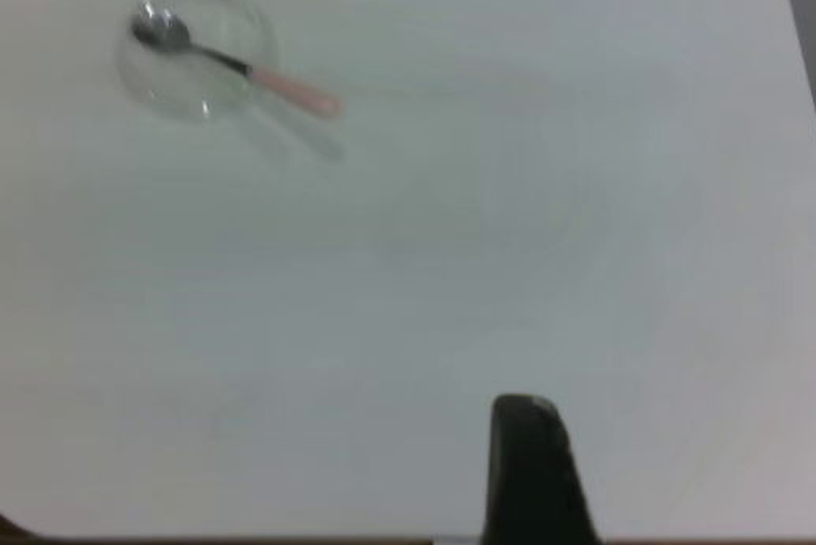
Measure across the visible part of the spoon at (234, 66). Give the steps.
True size ≈ 12.8 cm
Edges: (133, 16), (333, 116)
Size in pixels = √((333 − 133)² + (116 − 16)²) = 224 px
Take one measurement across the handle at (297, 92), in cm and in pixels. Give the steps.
True size ≈ 5.6 cm
Edges: (249, 71), (340, 112)
Size in pixels = √((340 − 249)² + (112 − 71)²) = 100 px
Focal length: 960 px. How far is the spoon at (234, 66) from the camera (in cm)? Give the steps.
Depth = focal length × true size ÷ size in pixels = 960 × 12.8 ÷ 224 = 54.9 cm
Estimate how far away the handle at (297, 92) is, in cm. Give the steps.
Depth = focal length × true size ÷ size in pixels = 960 × 5.6 ÷ 100 = 53.8 cm
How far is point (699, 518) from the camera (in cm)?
43.7
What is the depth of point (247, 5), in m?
0.55
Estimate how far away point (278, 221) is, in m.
0.49
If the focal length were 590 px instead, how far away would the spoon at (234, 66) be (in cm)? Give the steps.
Depth = focal length × true size ÷ size in pixels = 590 × 12.8 ÷ 224 = 33.7 cm
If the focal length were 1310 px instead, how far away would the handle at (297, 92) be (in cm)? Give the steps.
Depth = focal length × true size ÷ size in pixels = 1310 × 5.6 ÷ 100 = 73.4 cm
